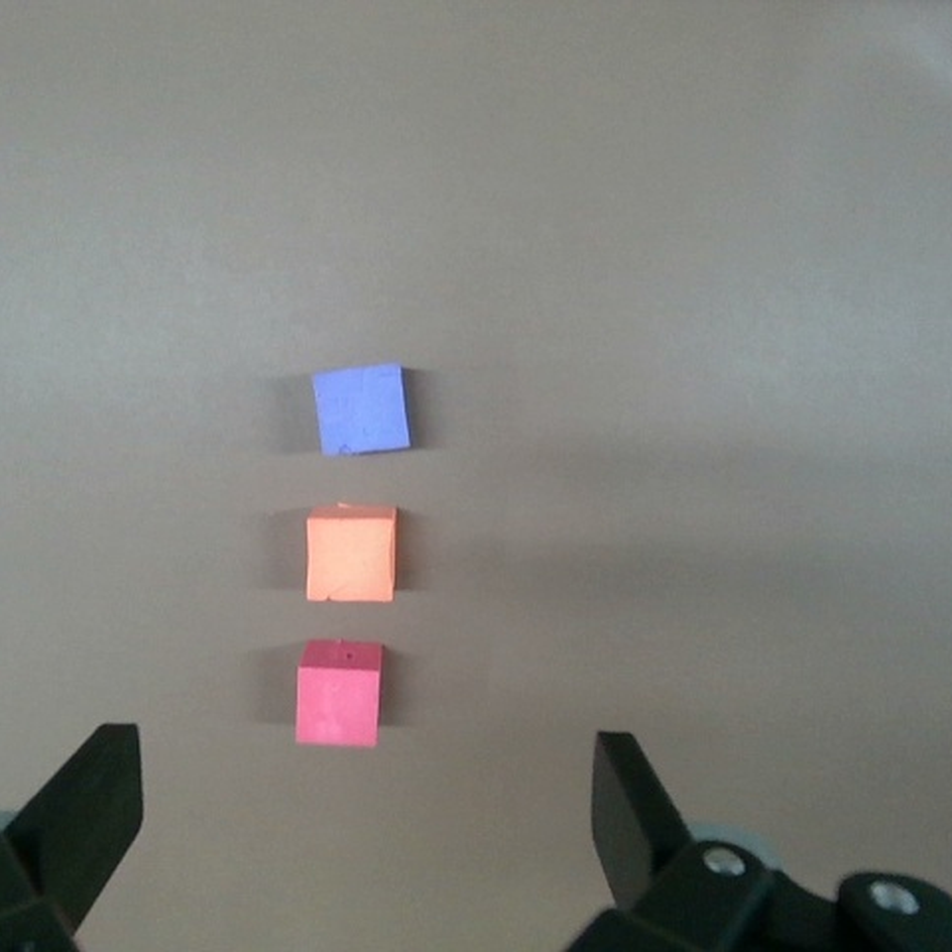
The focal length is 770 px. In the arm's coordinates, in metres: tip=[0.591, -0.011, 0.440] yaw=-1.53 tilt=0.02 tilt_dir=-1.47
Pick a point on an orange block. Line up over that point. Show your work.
Orange block: pixel (352, 536)
Where the gripper would land: (391, 526)
Error right in the picture ≈ -0.028 m
Error up in the picture ≈ -0.007 m
Picture right, in the arm's axes = (cos(yaw), sin(yaw)) = (cos(-1.53), sin(-1.53)) = (0.041, -0.999)
Picture up, in the arm's axes = (-sin(yaw), cos(yaw)) = (0.999, 0.041)
Move = error right × picture right + error up × picture up = -0.028 × (0.041, -0.999) + (-0.007) × (0.999, 0.041) = (-0.008, 0.028) m
Goal = tip + move = (0.591, -0.011) + (-0.008, 0.028) = (0.583, 0.017) m
Distance to move = √((-0.008)² + 0.028²) = 0.029 m
Lined up before the move (within 0.02 m)? 0.029 ≥ 0.02, so no
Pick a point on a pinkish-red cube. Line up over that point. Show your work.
Pinkish-red cube: pixel (338, 675)
Where the gripper would land: (391, 526)
Error right in the picture ≈ -0.042 m
Error up in the picture ≈ -0.110 m
Picture right, in the arm's axes = (cos(yaw), sin(yaw)) = (cos(-1.53), sin(-1.53)) = (0.041, -0.999)
Picture up, in the arm's axes = (-sin(yaw), cos(yaw)) = (0.999, 0.041)
Move = error right × picture right + error up × picture up = -0.042 × (0.041, -0.999) + (-0.110) × (0.999, 0.041) = (-0.112, 0.037) m
Goal = tip + move = (0.591, -0.011) + (-0.112, 0.037) = (0.479, 0.026) m
Distance to move = √((-0.112)² + 0.037²) = 0.118 m
Lined up before the move (within 0.02 m)? 0.118 ≥ 0.02, so no
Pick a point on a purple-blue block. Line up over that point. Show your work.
Purple-blue block: pixel (359, 397)
Where the gripper would land: (391, 526)
Error right in the picture ≈ -0.020 m
Error up in the picture ≈ 0.091 m
Picture right, in the arm's axes = (cos(yaw), sin(yaw)) = (cos(-1.53), sin(-1.53)) = (0.041, -0.999)
Picture up, in the arm's axes = (-sin(yaw), cos(yaw)) = (0.999, 0.041)
Move = error right × picture right + error up × picture up = -0.020 × (0.041, -0.999) + 0.091 × (0.999, 0.041) = (0.090, 0.024) m
Goal = tip + move = (0.591, -0.011) + (0.090, 0.024) = (0.681, 0.013) m
Distance to move = √(0.090² + 0.024²) = 0.093 m
Lined up before the move (within 0.02 m)? 0.093 ≥ 0.02, so no
